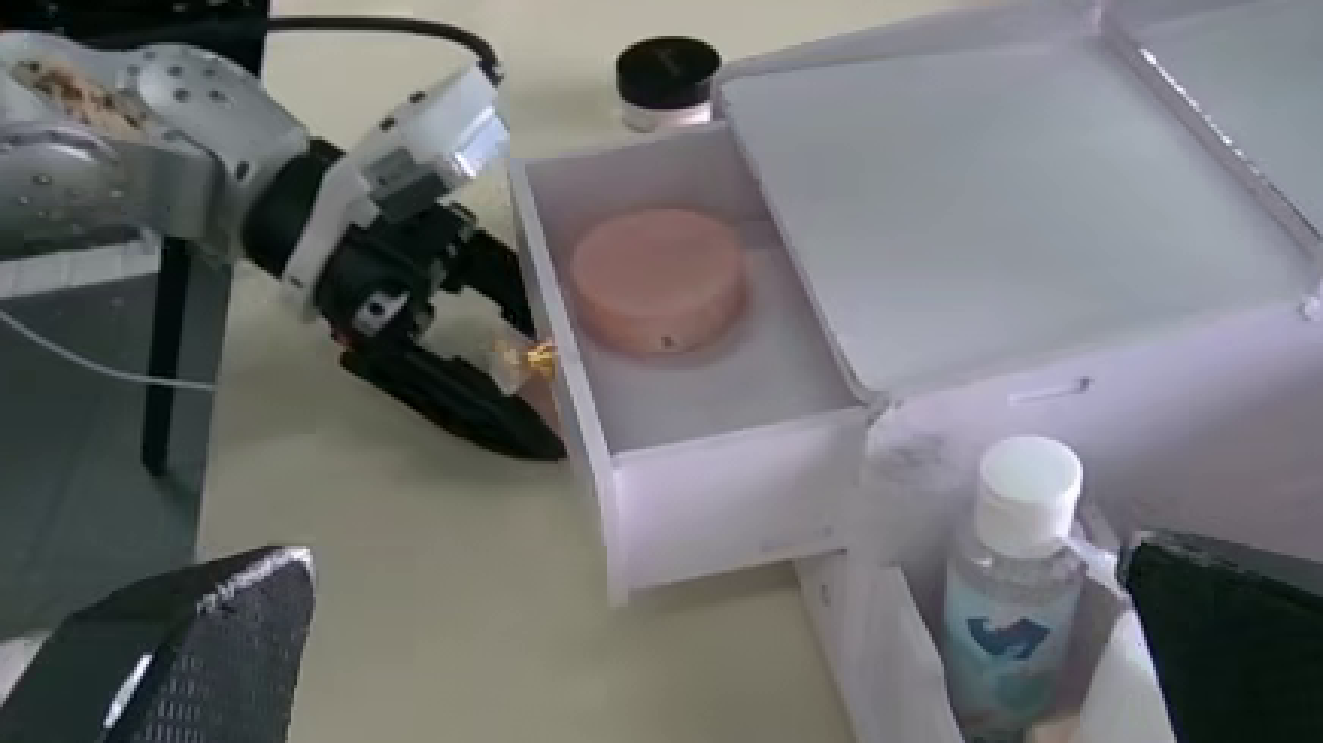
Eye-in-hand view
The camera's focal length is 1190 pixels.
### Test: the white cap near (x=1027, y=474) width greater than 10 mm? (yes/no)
Yes

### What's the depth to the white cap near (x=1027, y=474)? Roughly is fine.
268 mm

